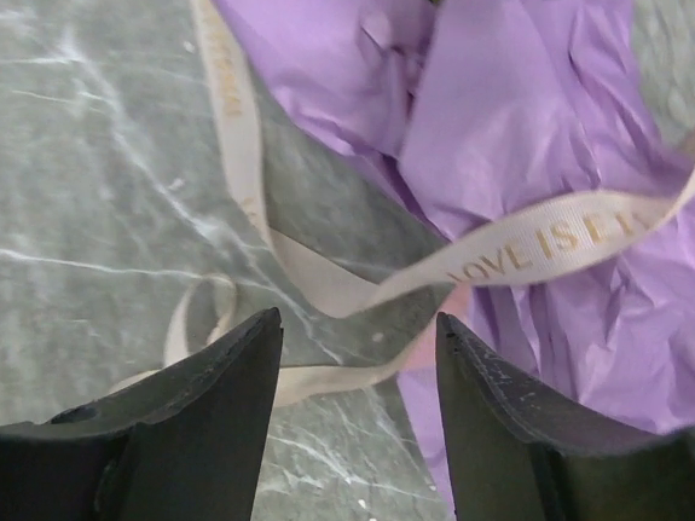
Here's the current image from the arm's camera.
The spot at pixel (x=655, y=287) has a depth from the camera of 0.161 meters.
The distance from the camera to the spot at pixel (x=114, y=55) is 0.308 meters.
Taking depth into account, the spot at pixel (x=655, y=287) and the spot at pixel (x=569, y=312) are 0.028 meters apart.
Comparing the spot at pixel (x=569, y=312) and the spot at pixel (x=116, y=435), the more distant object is the spot at pixel (x=569, y=312).
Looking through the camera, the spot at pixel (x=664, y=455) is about 0.034 meters away.
